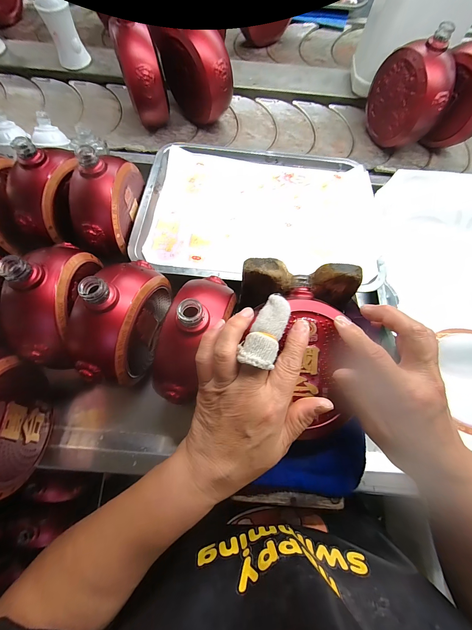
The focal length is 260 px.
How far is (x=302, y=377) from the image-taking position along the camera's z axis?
0.796 feet

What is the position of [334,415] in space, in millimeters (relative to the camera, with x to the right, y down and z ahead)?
(93, 94, 242)

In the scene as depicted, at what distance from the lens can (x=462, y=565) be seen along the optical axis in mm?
204

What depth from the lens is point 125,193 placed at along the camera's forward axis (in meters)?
0.334

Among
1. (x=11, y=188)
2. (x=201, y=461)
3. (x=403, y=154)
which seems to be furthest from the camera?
(x=403, y=154)

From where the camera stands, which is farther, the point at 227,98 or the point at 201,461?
the point at 227,98

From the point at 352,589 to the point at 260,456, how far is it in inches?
4.99

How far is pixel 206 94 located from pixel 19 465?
1.868ft

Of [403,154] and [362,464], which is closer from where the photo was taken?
[362,464]

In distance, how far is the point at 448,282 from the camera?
20.11 inches

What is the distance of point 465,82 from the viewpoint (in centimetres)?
41.4

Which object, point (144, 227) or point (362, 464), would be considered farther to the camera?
point (144, 227)

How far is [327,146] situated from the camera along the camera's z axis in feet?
1.629

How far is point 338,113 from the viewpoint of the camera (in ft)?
1.758

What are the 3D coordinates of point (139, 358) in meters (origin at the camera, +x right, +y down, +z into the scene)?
(-0.104, 0.047, 0.280)

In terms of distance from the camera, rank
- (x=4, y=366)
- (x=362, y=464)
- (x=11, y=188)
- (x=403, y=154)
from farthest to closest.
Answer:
(x=403, y=154) > (x=11, y=188) > (x=362, y=464) > (x=4, y=366)

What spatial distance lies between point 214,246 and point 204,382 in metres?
0.221

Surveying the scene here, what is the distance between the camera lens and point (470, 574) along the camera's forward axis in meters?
0.202

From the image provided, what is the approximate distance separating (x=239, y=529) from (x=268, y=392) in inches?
5.72

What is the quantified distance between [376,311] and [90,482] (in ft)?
2.150

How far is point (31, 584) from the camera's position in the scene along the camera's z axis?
21.0 cm

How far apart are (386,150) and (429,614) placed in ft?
2.099

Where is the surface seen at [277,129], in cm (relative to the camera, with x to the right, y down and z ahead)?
(8.3, -36.7, 51.4)
